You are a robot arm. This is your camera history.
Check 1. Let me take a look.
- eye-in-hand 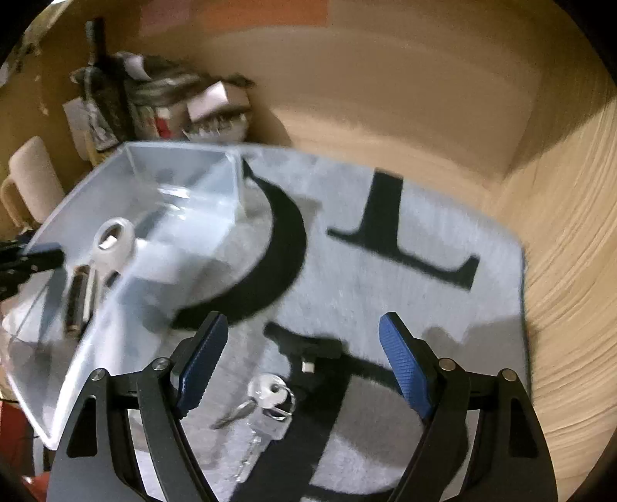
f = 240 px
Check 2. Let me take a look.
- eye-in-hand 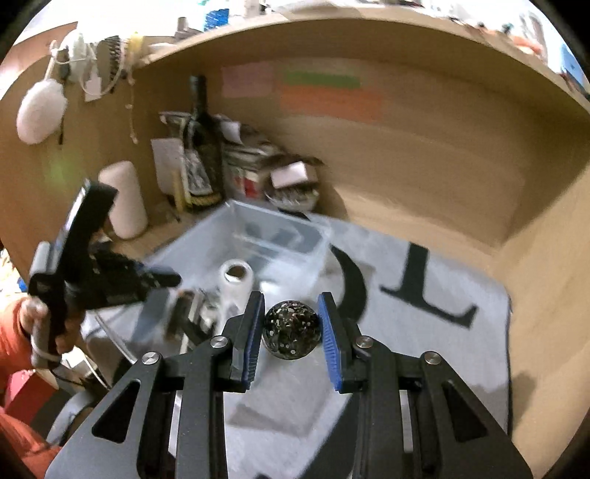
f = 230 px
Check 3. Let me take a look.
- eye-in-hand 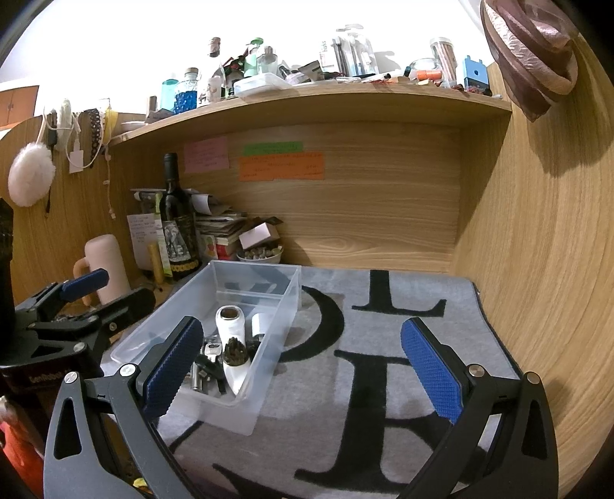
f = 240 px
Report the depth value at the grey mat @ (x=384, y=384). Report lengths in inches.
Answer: 9.2
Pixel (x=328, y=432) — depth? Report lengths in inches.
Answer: 7.2
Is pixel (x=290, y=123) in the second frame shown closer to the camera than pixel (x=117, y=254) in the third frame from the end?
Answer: No.
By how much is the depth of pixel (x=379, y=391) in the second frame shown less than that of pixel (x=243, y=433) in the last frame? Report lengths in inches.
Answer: 4.9
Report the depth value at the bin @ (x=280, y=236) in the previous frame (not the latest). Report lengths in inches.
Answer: 13.1
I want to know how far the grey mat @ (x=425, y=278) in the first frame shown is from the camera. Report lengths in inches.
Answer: 8.0
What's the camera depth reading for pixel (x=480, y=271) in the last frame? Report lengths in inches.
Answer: 13.5
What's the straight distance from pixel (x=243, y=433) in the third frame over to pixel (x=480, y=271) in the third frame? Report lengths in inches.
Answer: 17.5
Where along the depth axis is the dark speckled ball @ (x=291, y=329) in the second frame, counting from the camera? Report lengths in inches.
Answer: 4.2
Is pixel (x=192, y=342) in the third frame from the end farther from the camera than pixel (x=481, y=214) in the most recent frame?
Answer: No.
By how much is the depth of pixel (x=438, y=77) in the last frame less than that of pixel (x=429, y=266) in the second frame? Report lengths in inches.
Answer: 4.3
